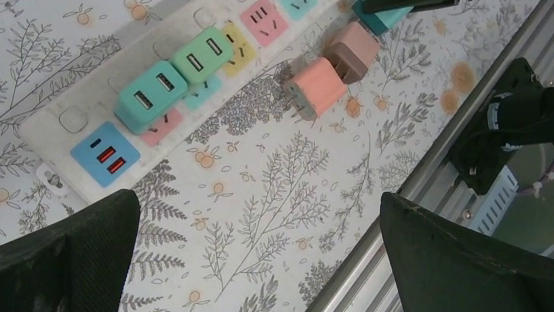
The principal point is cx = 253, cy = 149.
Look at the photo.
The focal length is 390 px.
Prompt: Determine the vector, in m, from the camera's origin to the teal plug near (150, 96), with components along x right, y forward, z up.
Response: (-0.063, 0.238, 0.032)

